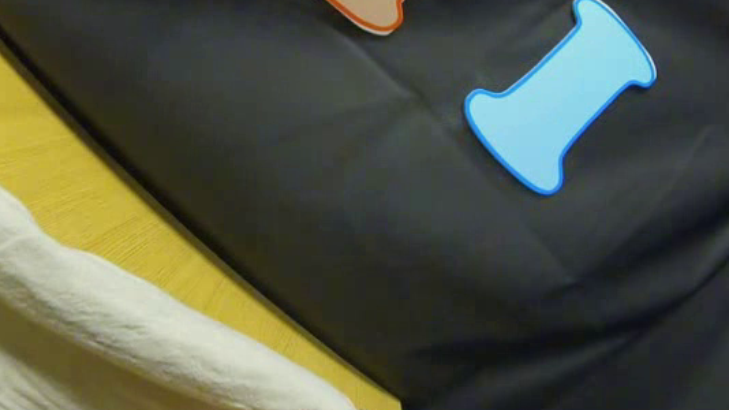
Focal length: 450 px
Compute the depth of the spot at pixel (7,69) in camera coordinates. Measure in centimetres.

41.9 centimetres

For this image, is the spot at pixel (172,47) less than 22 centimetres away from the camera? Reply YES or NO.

NO

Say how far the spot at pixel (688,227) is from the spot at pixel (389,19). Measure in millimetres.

563 millimetres

